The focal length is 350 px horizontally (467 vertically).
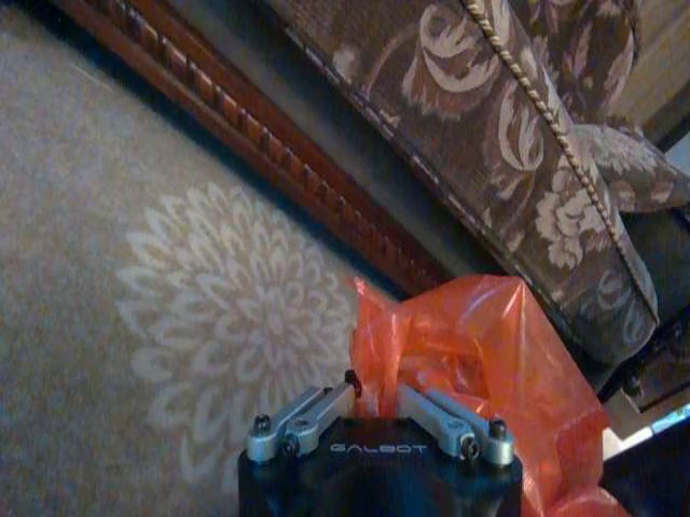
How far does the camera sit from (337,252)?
79.2 centimetres

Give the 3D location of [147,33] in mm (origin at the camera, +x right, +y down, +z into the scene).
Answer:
(-269, -227, 461)

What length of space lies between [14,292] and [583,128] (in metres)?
1.399

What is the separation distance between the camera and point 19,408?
0.973 ft

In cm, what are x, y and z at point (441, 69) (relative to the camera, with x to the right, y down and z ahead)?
(12.4, -19.6, 47.2)

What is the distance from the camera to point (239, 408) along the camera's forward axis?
0.444 m

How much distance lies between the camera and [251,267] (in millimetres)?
577

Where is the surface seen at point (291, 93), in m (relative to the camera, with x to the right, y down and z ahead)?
(-0.090, -0.197, 0.541)

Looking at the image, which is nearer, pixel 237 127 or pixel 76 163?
pixel 76 163

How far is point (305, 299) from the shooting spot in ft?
2.100

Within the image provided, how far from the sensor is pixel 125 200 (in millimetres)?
464

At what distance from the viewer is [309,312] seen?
63.3cm

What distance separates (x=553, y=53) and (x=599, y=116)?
32.7cm

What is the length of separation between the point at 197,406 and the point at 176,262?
0.157 metres

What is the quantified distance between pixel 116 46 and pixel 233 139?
0.554 ft

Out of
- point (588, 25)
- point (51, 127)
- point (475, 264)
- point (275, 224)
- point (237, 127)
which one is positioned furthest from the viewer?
point (588, 25)

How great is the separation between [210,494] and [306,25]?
414 millimetres

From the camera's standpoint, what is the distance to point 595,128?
1146 millimetres

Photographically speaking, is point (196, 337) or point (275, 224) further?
point (275, 224)

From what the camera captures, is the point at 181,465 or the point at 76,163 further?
the point at 76,163

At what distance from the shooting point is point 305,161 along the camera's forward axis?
1.944 feet

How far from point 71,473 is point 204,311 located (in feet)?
0.650

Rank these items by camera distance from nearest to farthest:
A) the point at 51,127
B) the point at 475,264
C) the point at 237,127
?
the point at 51,127 → the point at 237,127 → the point at 475,264
